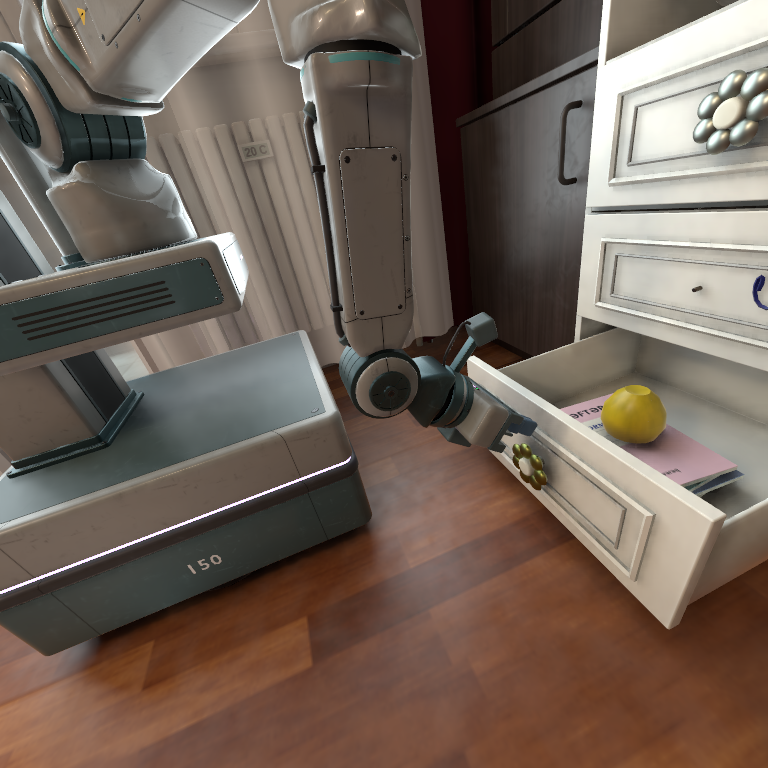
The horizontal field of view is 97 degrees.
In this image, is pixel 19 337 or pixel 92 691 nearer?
pixel 19 337

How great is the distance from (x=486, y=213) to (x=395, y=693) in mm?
968

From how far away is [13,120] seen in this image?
0.369 m

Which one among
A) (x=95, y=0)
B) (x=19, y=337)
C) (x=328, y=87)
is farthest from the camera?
(x=19, y=337)

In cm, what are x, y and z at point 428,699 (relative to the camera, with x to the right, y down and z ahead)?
(5.0, 35.1, 37.7)

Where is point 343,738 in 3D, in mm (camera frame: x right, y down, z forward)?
(-43, 380, 363)

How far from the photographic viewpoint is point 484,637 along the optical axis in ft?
1.368

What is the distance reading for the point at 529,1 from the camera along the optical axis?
69.0 centimetres

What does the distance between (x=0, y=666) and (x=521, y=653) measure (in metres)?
0.746

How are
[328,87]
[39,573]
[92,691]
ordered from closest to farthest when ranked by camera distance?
[328,87] < [39,573] < [92,691]

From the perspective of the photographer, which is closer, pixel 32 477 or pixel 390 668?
pixel 390 668

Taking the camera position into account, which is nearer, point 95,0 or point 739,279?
point 95,0

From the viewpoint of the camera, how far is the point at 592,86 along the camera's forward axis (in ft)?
1.742

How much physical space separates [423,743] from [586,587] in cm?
26.4

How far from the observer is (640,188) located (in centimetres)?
47.0

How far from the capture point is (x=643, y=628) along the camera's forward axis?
1.293 ft

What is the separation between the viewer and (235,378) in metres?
0.629

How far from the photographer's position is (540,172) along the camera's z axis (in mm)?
676

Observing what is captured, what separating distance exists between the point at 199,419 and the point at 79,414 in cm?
15.4

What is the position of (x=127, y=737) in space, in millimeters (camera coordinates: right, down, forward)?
(-303, 418, 400)

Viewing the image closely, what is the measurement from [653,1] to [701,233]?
0.341 m

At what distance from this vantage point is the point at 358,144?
229 mm

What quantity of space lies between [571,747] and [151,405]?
0.721 meters
